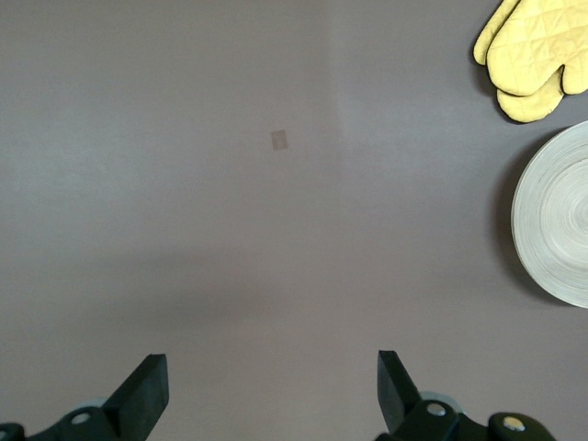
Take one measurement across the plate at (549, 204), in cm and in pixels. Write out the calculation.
True size ≈ 23.8 cm
Edges: (549, 141), (549, 292)
Apparent size = 292 − 141 = 151 px
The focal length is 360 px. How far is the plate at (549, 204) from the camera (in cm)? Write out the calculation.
Depth = focal length × true size ÷ apparent size = 360 × 23.8 ÷ 151 = 56.7 cm
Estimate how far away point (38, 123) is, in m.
0.577
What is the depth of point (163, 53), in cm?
56.4
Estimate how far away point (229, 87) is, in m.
0.568
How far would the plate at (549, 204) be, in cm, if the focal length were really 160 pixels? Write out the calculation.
Depth = focal length × true size ÷ apparent size = 160 × 23.8 ÷ 151 = 25.2 cm
